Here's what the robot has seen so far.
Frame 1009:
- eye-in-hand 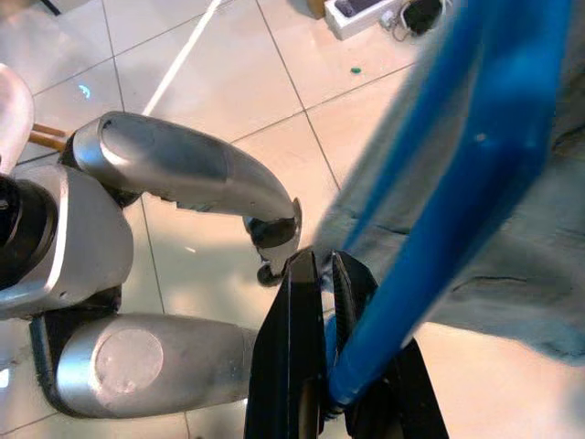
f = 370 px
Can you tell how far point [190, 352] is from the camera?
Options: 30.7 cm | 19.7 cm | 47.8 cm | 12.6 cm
30.7 cm
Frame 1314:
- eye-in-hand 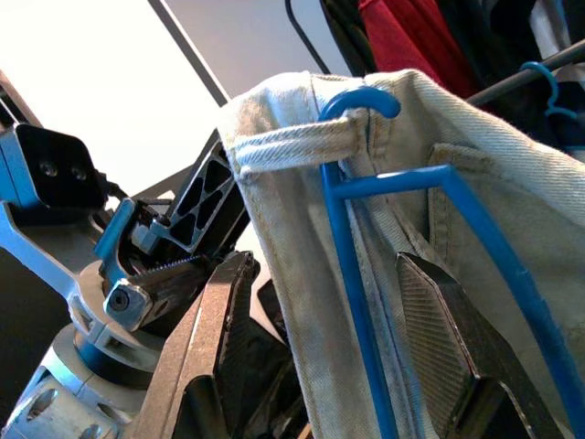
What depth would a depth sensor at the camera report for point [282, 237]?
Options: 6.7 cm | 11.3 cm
11.3 cm
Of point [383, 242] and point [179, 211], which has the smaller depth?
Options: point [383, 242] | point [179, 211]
point [383, 242]
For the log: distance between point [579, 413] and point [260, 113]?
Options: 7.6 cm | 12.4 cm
12.4 cm
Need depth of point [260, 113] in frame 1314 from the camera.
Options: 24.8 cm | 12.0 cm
12.0 cm
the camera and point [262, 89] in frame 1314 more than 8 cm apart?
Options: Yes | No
Yes
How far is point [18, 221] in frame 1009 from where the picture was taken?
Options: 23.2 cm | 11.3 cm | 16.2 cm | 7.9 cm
23.2 cm
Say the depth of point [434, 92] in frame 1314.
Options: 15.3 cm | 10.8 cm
10.8 cm
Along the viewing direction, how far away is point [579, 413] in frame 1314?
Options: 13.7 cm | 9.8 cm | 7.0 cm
9.8 cm
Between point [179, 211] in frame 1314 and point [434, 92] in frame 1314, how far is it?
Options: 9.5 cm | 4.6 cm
9.5 cm
